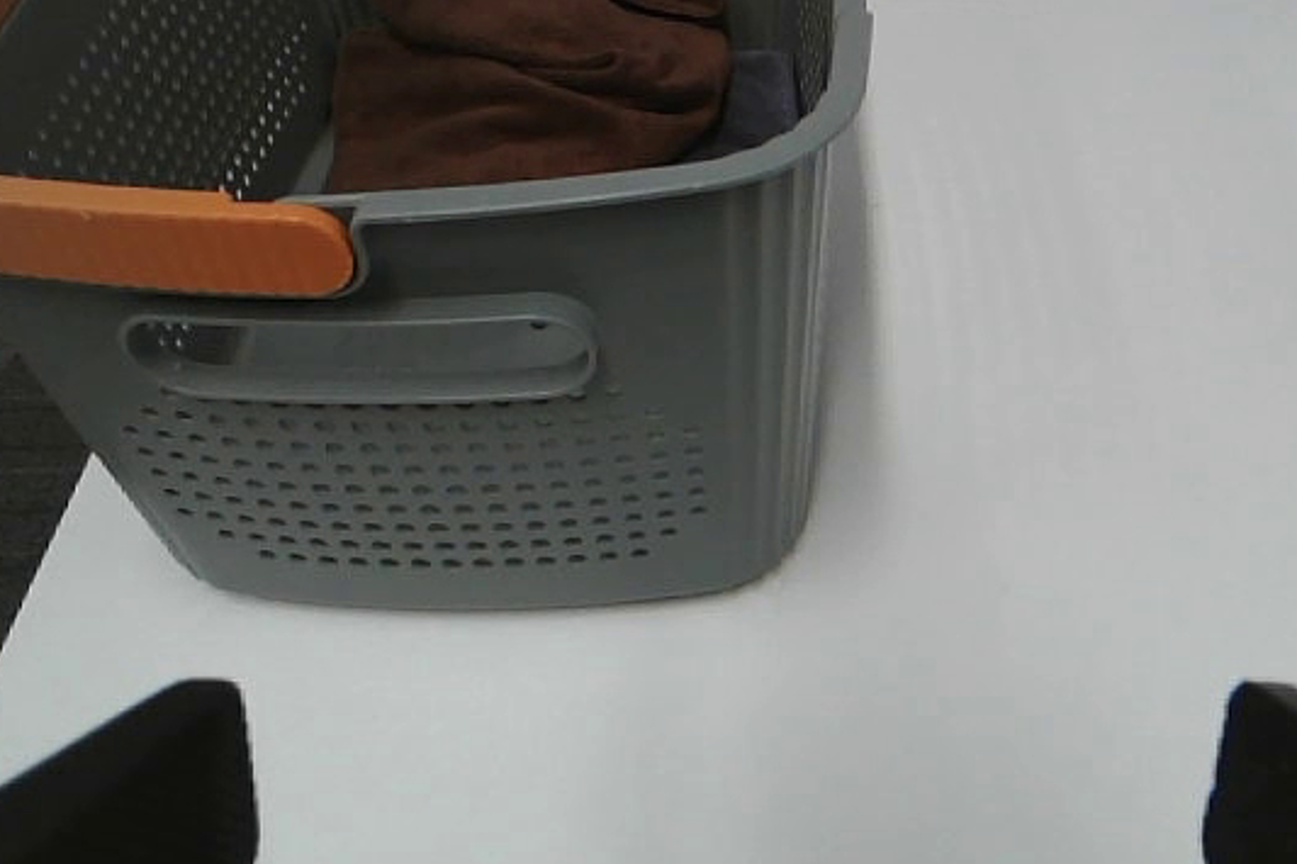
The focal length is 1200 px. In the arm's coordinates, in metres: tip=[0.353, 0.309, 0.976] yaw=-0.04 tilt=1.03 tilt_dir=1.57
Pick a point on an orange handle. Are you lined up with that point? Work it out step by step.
Orange handle: at (161, 234)
Going straight down, the gripper lands: below the picture
Offset right in the picture ~ -0.121 m
Offset up in the picture ~ 0.140 m
Picture right, in the arm's axes = (cos(yaw), sin(yaw)) = (cos(-0.04), sin(-0.04)) = (0.999, -0.040)
Picture up, in the arm's axes = (-sin(yaw), cos(yaw)) = (0.040, 0.999)
Move = offset right * picture right + offset up * picture up = -0.121 * (0.999, -0.040) + 0.140 * (0.040, 0.999) = (-0.115, 0.145) m
Target = tip + move = (0.353, 0.309) + (-0.115, 0.145) = (0.238, 0.454) m
Length of the move = sqrt((-0.115)**2 + 0.145**2) = 0.185 m
Lined up (within 0.02 m)? 0.185 >= 0.02, so no
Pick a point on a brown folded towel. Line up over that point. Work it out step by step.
Brown folded towel: at (521, 64)
Going straight down, the gripper lands: below the picture
Offset right in the picture ~ -0.092 m
Offset up in the picture ~ 0.375 m
Picture right, in the arm's axes = (cos(yaw), sin(yaw)) = (cos(-0.04), sin(-0.04)) = (0.999, -0.040)
Picture up, in the arm's axes = (-sin(yaw), cos(yaw)) = (0.040, 0.999)
Move = offset right * picture right + offset up * picture up = -0.092 * (0.999, -0.040) + 0.375 * (0.040, 0.999) = (-0.077, 0.378) m
Target = tip + move = (0.353, 0.309) + (-0.077, 0.378) = (0.276, 0.687) m
Length of the move = sqrt((-0.077)**2 + 0.378**2) = 0.386 m
Lined up before moving (within 0.02 m)? 0.386 >= 0.02, so no
